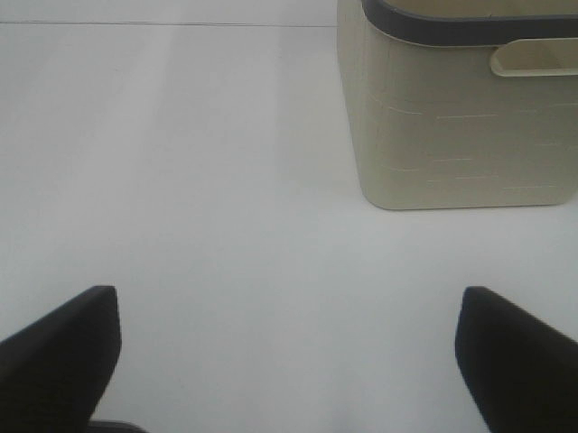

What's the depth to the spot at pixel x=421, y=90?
334 mm
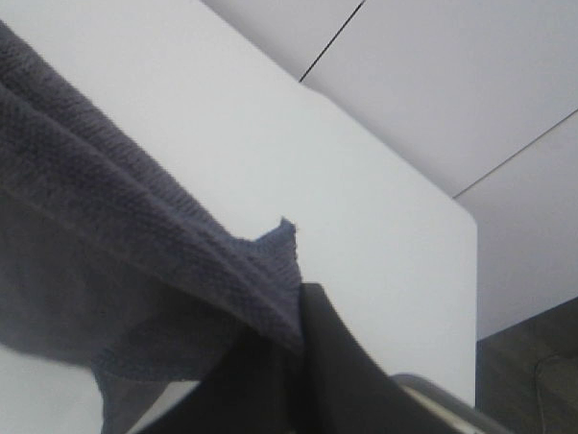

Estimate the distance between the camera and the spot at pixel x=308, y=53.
802 mm
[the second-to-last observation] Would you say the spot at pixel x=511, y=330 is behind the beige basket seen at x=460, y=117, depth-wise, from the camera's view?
no
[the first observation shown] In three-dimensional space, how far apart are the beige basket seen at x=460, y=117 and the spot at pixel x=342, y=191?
157 mm
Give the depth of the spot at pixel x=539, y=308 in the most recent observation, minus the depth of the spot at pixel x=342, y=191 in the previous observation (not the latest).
439 mm
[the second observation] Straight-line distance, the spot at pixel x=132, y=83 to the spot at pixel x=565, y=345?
2396 mm
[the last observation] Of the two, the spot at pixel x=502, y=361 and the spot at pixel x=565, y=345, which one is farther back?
the spot at pixel x=565, y=345
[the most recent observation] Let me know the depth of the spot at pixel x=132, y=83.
614 mm
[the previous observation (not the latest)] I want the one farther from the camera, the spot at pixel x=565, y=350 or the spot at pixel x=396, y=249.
the spot at pixel x=396, y=249
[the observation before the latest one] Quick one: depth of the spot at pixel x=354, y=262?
420 mm
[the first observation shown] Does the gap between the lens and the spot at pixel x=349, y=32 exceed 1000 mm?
no
